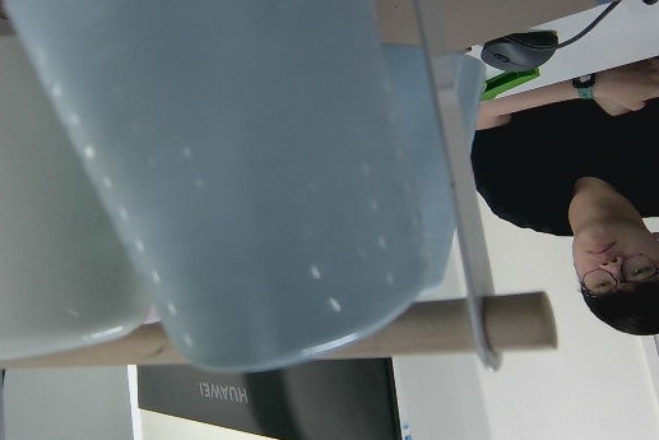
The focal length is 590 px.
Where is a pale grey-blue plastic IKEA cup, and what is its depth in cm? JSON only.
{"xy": [194, 19], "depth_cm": 10.3}
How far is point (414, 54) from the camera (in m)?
0.192
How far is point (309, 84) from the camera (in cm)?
10.9
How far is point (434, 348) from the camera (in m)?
0.147
